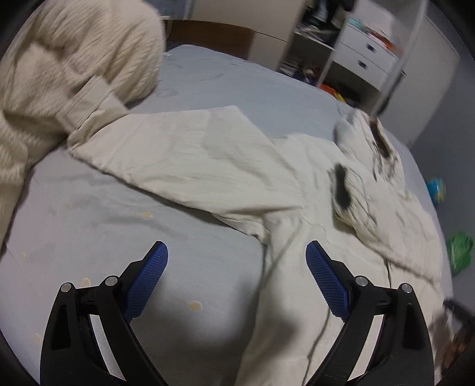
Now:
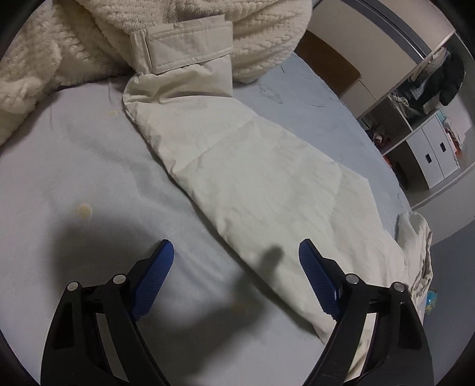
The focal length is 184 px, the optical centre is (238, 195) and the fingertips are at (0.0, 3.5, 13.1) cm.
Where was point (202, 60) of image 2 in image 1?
[95, 107]
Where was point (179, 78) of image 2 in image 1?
[89, 124]
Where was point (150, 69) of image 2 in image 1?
[74, 127]
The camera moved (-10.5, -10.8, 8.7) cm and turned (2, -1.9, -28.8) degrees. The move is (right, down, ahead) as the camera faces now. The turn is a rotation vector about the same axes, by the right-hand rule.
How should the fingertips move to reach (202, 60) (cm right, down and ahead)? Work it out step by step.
Match in image 1: (95, 107)
Lens distortion: too large to triangulate
Estimated depth ≈ 16.3 cm
Right of the camera ≈ -4.0 cm
Down from the camera ≈ -15.2 cm
From the fingertips = (right, down, depth) - fingertips = (-4.0, -15.2, 16.3) - (0.0, 3.5, 13.1) = (-4.0, -18.7, 3.2) cm
Would closing now pinch that exact spot? no
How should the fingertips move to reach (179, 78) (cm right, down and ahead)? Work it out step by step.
Match in image 1: (89, 124)
Lens distortion: too large to triangulate
Estimated depth ≈ 16.2 cm
Right of the camera ≈ -6.4 cm
Down from the camera ≈ -12.6 cm
From the fingertips = (right, down, depth) - fingertips = (-6.4, -12.6, 16.2) - (0.0, 3.5, 13.1) = (-6.4, -16.1, 3.1) cm
Would closing now pinch that exact spot? no
